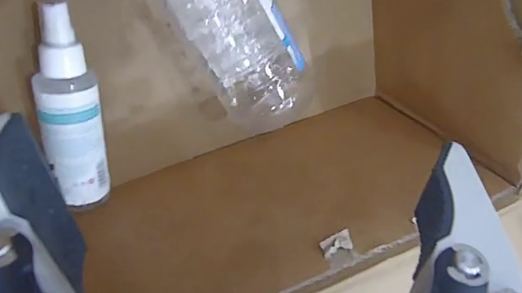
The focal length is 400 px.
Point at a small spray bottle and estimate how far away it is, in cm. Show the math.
Position in the image: (70, 98)
Edge pixels: (50, 3), (86, 208)
Size in the image = √((86 - 50)² + (208 - 3)²) = 208 px
Actual size ≈ 14.1 cm
Depth = focal length × actual size / size in the image = 400 × 14.1 / 208 = 27.1 cm
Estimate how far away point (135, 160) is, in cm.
32.0
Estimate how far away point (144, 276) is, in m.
0.251
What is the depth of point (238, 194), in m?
0.291
